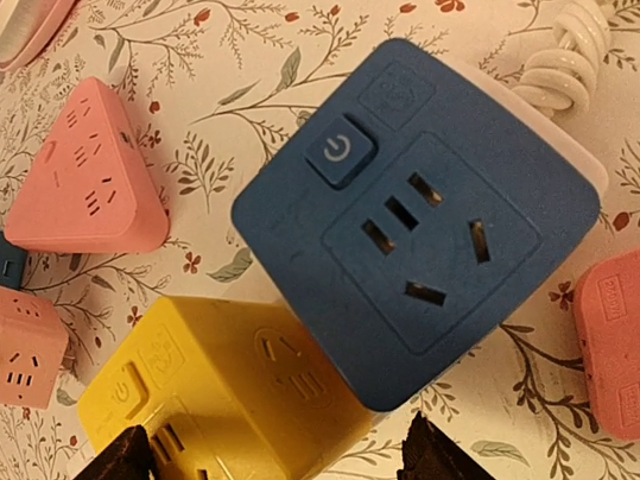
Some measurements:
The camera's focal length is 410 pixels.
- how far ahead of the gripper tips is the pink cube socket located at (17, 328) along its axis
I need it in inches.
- 3.6in.
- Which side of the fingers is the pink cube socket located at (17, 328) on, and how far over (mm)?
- My estimate is 145mm left.
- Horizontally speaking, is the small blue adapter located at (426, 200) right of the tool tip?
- Yes
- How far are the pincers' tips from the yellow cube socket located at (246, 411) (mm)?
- My estimate: 19mm.
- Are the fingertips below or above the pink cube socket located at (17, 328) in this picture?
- In the picture, the fingertips are below the pink cube socket located at (17, 328).
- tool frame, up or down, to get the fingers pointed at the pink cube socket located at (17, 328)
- It's down.
